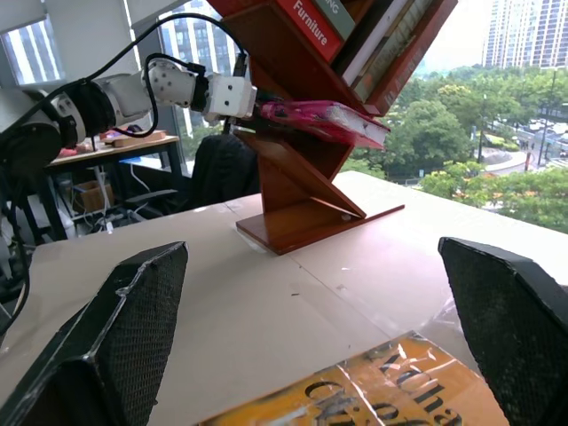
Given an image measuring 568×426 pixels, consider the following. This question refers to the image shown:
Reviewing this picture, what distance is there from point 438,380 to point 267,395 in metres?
0.130

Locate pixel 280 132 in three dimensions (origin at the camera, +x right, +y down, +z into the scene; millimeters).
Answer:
(4, -115, 506)

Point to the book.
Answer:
(324, 115)

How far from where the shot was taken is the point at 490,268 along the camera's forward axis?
0.077 meters

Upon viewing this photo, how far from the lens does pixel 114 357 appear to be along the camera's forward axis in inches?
2.40

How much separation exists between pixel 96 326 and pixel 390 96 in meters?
0.533

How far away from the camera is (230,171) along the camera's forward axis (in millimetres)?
1055

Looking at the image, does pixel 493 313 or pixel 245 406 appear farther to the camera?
pixel 245 406

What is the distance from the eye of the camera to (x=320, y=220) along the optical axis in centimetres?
60.7

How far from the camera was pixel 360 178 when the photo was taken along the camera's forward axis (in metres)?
0.816

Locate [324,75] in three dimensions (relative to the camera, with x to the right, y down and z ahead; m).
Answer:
(0.063, -0.181, 0.459)

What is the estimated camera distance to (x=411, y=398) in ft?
0.808

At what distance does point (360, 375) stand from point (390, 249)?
261 mm

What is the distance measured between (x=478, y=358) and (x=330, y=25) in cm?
43.3

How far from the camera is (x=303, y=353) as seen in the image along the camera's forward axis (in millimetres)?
319

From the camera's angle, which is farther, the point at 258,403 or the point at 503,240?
the point at 503,240

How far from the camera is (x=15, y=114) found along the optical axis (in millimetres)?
360

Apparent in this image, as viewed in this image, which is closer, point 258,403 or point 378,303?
point 258,403
